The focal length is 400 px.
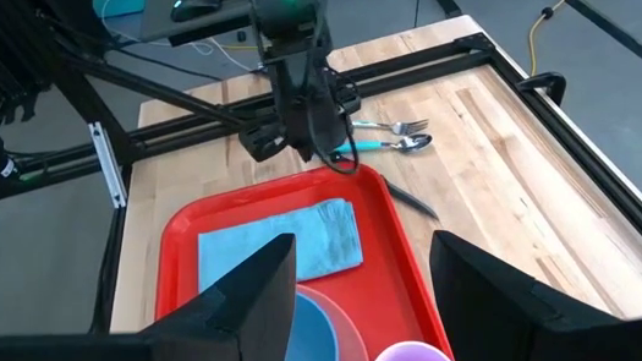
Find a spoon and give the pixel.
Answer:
(388, 143)

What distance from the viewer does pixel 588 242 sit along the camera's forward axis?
0.51 m

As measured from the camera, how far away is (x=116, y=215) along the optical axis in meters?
0.68

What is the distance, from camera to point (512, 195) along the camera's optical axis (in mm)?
571

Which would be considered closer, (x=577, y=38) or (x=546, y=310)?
(x=546, y=310)

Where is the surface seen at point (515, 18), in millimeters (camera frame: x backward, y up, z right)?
(-2269, 935, 1126)

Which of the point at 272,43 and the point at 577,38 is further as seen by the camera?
the point at 577,38

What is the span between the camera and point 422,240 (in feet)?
1.81

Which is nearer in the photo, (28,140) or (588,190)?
(588,190)

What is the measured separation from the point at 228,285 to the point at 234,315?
0.01m

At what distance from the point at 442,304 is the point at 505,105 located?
681 millimetres

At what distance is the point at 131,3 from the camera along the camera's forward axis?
124.41 inches

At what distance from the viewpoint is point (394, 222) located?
0.55 m

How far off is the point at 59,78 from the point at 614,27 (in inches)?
99.28

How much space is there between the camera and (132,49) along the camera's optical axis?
2789 millimetres

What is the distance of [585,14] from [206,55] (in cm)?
224.3

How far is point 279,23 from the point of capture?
0.43 meters

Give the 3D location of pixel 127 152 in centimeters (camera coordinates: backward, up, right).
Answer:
(-74.4, 5.3, -36.1)
